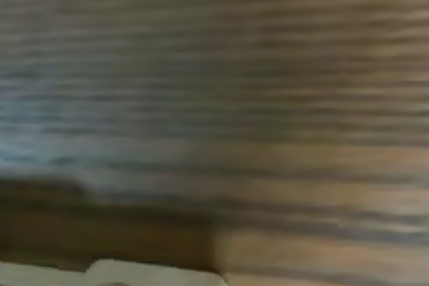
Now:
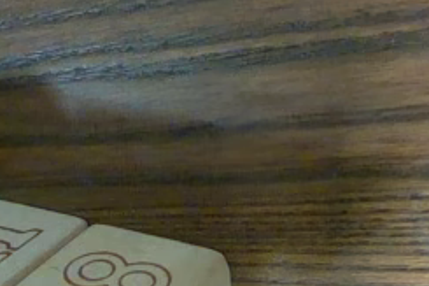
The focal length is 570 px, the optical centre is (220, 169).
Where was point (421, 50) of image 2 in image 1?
[289, 231]
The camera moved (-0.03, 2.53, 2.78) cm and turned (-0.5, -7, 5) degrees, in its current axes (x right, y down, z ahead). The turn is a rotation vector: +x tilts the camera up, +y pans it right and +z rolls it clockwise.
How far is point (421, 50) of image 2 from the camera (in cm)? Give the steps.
In image 1: (289, 231)
Lens distortion: small
Without the rotation = (289, 231) rotated by (0.5, 7, -5) degrees = (366, 218)
Disparity in y = 218 - 50 = 168 px
Pixels from centre = 218 - 169 = 49 px
Depth = (focal length * move down - pixels from centre * move ahead) / disparity = (570 * 2.53 - 49 * 2.78) / 168 = (1442.1 - 136.22) / 168 = 1305.88 / 168 = 7.8 cm
